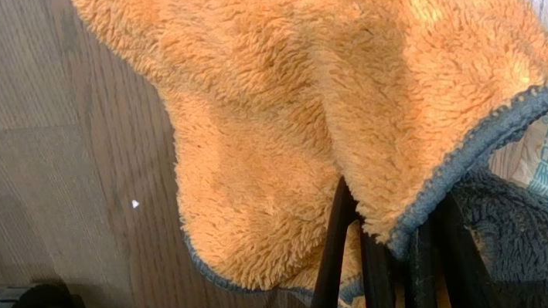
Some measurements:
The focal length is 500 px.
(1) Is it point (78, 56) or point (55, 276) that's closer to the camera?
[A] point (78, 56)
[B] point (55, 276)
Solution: A
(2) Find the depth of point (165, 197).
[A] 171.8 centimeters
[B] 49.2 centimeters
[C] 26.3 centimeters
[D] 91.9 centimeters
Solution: B
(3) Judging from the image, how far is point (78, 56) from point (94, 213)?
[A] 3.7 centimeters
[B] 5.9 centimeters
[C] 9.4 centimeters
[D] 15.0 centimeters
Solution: D
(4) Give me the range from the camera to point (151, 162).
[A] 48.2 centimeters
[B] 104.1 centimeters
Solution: A
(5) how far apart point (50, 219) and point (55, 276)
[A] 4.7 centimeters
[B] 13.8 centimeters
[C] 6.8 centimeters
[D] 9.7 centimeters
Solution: C
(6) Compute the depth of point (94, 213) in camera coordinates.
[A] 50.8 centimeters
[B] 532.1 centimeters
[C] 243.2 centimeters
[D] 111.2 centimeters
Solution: A
